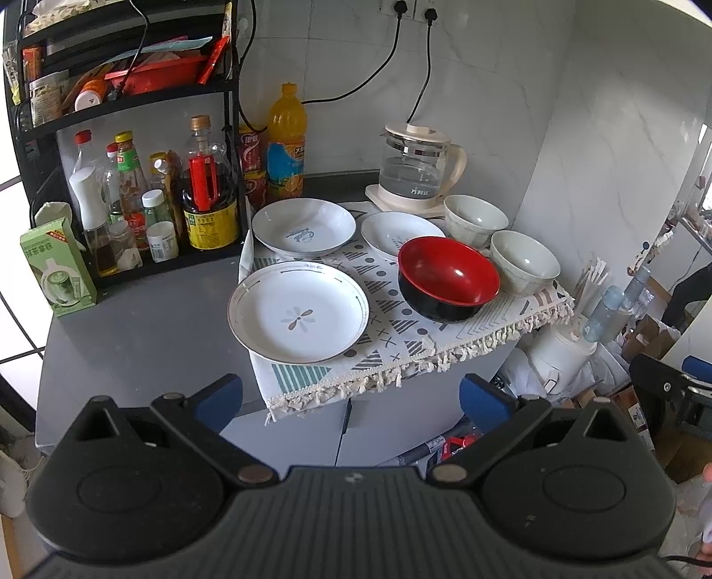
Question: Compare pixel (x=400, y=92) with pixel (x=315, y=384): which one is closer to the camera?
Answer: pixel (x=315, y=384)

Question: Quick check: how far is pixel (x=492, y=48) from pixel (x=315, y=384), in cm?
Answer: approximately 100.9 cm

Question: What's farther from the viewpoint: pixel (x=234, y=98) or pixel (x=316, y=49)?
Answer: pixel (x=316, y=49)

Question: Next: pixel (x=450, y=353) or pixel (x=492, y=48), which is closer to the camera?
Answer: pixel (x=450, y=353)

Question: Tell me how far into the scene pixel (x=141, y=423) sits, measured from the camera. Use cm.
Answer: approximately 7.7 cm

